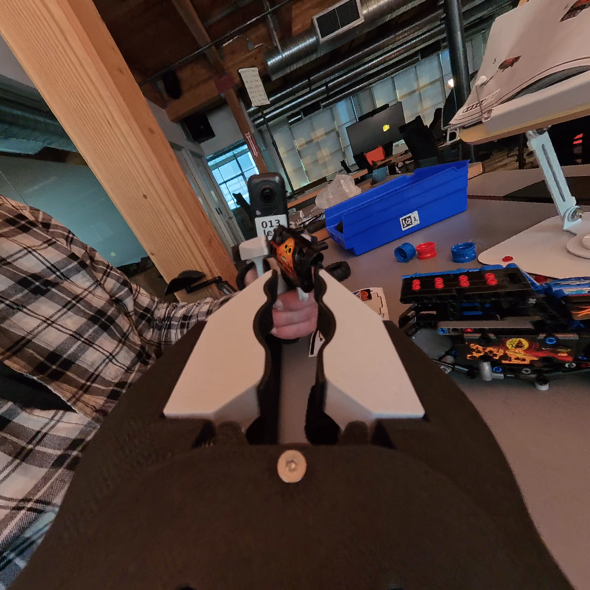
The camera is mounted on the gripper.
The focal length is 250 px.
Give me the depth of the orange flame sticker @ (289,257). 0.15 m
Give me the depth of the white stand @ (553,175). 0.30 m
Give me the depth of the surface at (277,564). 0.04 m
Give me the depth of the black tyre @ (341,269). 0.48 m
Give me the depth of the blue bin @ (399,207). 0.53 m
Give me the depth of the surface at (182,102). 4.49 m
